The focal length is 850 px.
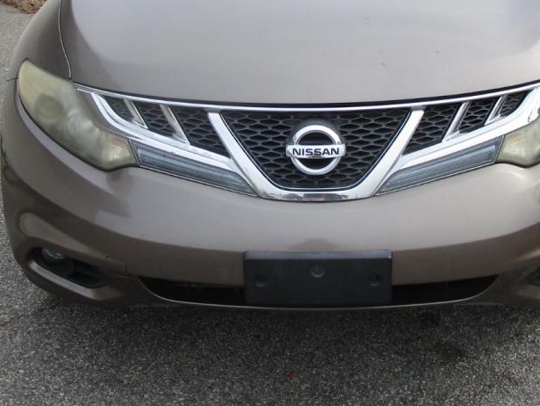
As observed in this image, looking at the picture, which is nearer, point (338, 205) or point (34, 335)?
point (338, 205)

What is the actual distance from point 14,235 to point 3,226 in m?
1.24

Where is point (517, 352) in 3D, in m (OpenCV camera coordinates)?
(0.78, 0.47, 2.75)

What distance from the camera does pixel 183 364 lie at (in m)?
2.68

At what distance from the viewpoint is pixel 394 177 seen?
215 cm

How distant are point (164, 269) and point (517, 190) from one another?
0.92 metres

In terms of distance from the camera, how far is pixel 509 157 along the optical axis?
2184mm

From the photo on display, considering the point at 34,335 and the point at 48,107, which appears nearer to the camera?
the point at 48,107

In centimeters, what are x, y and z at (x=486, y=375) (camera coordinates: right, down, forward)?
(66, 52, 264)

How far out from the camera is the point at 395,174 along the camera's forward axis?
214 cm

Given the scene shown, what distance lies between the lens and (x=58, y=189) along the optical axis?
2282mm

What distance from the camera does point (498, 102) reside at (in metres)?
2.20

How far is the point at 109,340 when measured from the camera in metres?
2.79

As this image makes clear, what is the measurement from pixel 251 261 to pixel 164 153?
370 millimetres

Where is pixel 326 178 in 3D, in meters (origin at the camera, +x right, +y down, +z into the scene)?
(0.14, -0.06, 2.15)

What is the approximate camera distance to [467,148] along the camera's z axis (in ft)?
7.11

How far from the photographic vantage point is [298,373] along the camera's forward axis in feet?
8.67

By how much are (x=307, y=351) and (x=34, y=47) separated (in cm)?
129

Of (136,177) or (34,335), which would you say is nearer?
(136,177)

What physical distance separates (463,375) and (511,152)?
2.60ft

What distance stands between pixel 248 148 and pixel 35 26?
105 cm
